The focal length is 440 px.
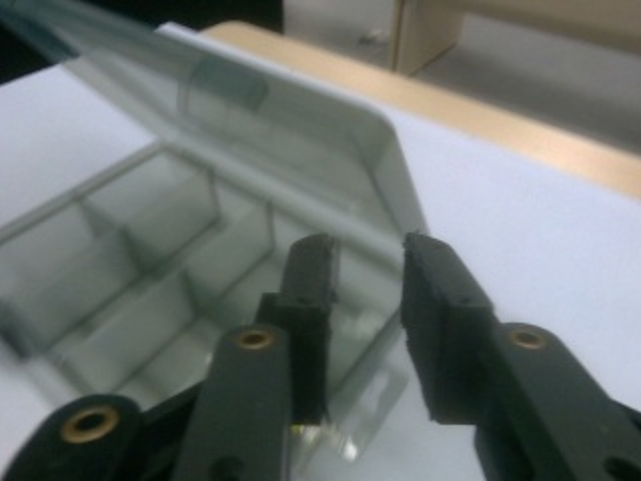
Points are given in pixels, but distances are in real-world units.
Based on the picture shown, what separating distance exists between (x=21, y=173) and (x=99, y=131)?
70 mm

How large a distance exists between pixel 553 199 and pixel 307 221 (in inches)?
7.52

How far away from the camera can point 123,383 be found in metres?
0.215

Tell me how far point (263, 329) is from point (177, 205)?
208 millimetres

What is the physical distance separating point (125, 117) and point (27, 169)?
0.092 meters

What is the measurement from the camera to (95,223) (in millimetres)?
266

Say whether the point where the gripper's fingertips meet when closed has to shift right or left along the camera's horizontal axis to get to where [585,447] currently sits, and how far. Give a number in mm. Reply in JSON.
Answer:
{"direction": "right", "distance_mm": 19}

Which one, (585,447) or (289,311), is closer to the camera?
(585,447)

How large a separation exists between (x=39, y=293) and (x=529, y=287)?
0.874ft

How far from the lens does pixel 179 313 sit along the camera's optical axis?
228mm

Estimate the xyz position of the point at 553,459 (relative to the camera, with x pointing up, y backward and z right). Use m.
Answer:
(-0.024, -0.048, 0.026)

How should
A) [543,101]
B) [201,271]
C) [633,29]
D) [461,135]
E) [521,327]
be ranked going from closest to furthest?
[521,327], [201,271], [461,135], [633,29], [543,101]

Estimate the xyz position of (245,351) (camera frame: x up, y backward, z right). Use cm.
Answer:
(-1.7, -6.7, -1.1)

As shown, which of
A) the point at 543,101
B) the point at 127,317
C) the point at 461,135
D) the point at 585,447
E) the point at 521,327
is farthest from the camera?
the point at 543,101

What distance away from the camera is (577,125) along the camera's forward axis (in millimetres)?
1662

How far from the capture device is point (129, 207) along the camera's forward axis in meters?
0.284

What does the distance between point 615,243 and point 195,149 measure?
28.3 cm

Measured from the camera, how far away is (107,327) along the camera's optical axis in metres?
0.193

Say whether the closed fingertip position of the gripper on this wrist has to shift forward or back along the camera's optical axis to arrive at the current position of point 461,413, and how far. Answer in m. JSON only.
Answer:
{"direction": "back", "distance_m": 0.034}

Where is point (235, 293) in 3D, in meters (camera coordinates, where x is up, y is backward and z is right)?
(-0.031, -0.254, -0.049)

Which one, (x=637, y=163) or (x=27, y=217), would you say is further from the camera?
(x=637, y=163)

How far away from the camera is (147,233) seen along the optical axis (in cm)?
25.1

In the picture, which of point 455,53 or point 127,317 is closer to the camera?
point 127,317

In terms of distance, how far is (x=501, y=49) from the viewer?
7.033 ft

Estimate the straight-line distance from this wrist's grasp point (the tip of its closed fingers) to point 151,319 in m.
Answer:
0.141

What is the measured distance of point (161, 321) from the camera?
220 mm

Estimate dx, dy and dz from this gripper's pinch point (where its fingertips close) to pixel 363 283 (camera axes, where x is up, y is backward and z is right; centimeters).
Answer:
(-1.7, -13.0, 1.3)
